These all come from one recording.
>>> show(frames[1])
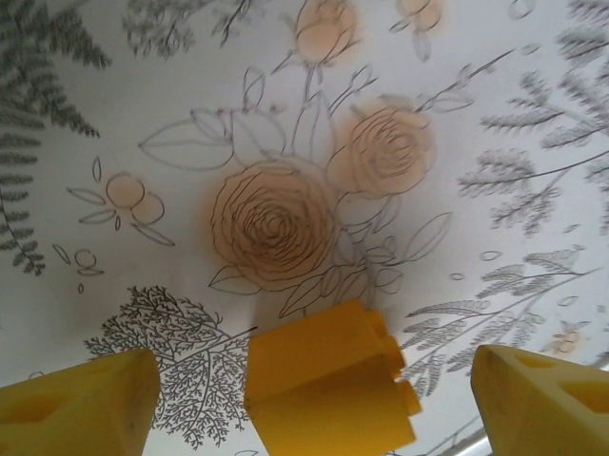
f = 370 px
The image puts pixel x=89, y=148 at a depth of 4.0 inches.
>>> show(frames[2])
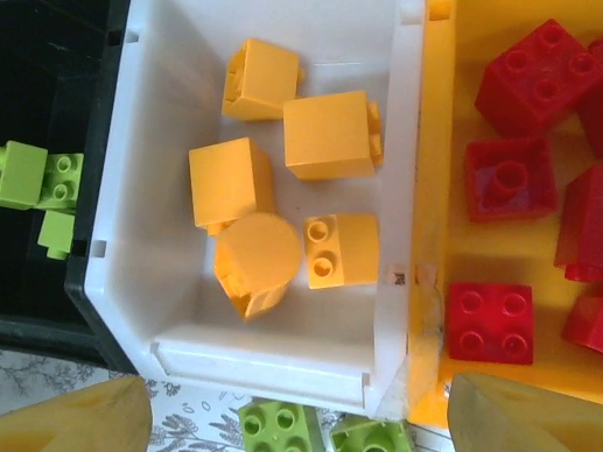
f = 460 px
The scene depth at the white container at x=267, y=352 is 7.4 inches.
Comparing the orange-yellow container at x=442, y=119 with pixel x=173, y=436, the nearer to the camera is the orange-yellow container at x=442, y=119.
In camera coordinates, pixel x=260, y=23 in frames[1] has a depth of 3.9 inches.
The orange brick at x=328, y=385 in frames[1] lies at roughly 3.7 inches from the camera.
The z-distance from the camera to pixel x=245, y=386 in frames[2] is 7.8 inches.
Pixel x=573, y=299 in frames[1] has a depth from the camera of 5.2 inches.
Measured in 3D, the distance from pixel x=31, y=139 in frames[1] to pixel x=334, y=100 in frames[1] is 3.3 inches.
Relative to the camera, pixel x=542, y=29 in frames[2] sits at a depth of 7.0 inches.
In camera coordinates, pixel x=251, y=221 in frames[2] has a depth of 7.5 inches.
